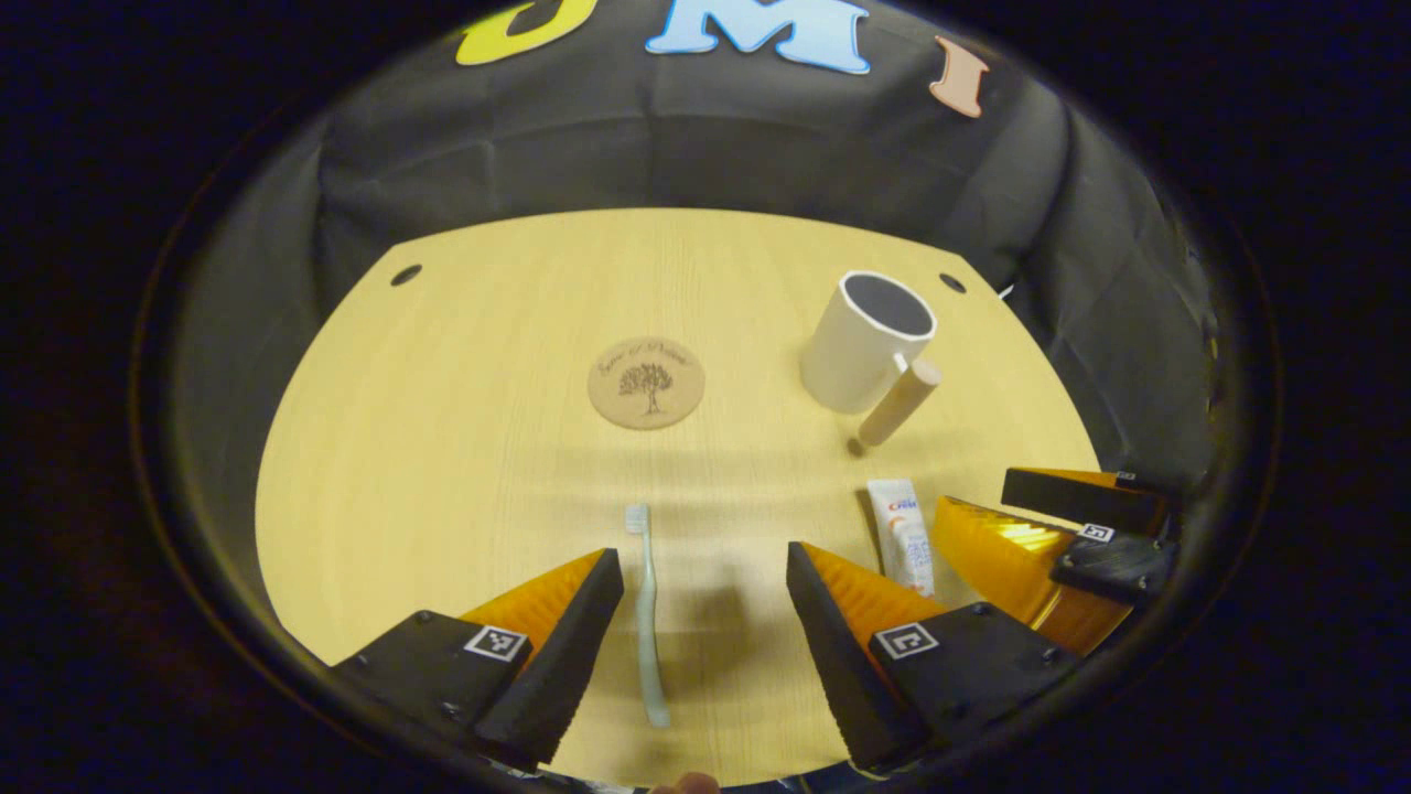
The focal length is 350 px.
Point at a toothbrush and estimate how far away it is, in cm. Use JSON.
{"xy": [644, 635], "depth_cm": 16.9}
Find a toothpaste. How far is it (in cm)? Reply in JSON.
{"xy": [904, 538], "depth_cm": 19.1}
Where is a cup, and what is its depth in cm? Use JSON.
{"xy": [874, 332], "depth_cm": 21.3}
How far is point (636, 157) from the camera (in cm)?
46.6
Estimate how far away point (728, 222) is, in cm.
49.4
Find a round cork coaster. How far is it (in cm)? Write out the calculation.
Location: (644, 376)
Endpoints: (588, 383), (703, 383)
Size in pixels = 703 - 588 = 115 px
Physical size: about 9.8 cm
Distance = focal length * physical size / size in pixels = 350 * 9.8 / 115 = 29.8 cm
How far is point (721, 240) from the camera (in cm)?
45.1
